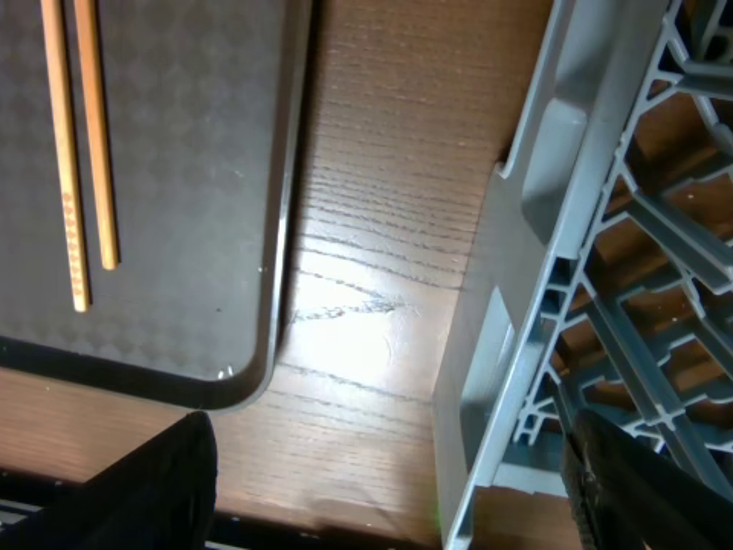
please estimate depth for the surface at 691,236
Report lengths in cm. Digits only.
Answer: 16.4
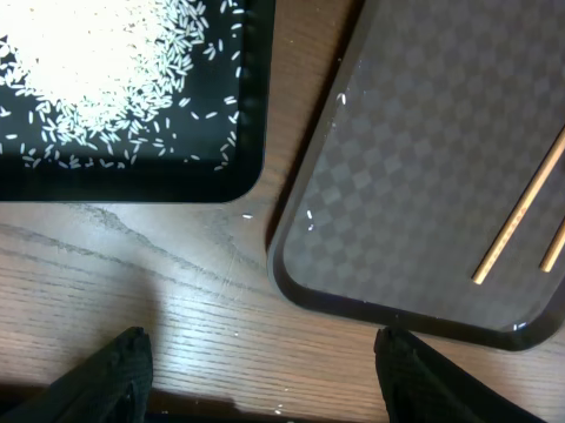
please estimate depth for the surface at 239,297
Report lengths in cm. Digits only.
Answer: 28.6
